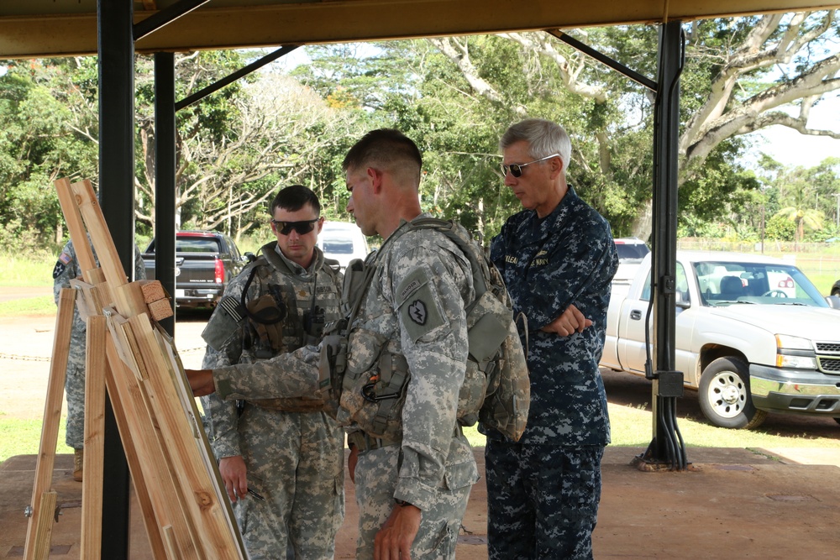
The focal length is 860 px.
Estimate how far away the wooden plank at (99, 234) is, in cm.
210.4
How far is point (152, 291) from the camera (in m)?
2.09
